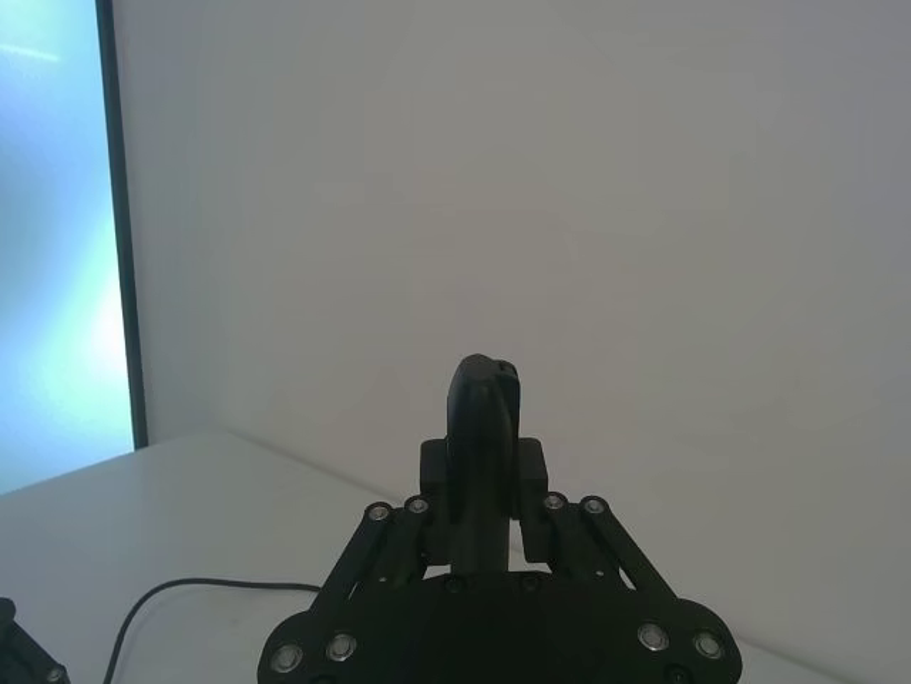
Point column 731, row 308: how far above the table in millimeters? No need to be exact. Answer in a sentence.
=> It's 267 millimeters up.
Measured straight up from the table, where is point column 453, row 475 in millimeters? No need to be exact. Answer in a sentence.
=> It's 274 millimeters up.
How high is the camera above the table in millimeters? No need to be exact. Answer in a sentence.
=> The camera is at 340 millimeters.
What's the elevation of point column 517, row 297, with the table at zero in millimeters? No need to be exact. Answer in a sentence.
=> Its height is 254 millimeters.
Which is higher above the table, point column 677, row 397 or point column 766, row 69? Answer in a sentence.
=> It's point column 766, row 69.
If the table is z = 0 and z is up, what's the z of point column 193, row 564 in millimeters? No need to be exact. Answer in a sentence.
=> It's 0 millimeters up.
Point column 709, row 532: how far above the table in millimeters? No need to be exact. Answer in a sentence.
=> Its height is 78 millimeters.
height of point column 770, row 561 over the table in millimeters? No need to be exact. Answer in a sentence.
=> It's 69 millimeters up.
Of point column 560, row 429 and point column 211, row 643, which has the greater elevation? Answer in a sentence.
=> It's point column 560, row 429.
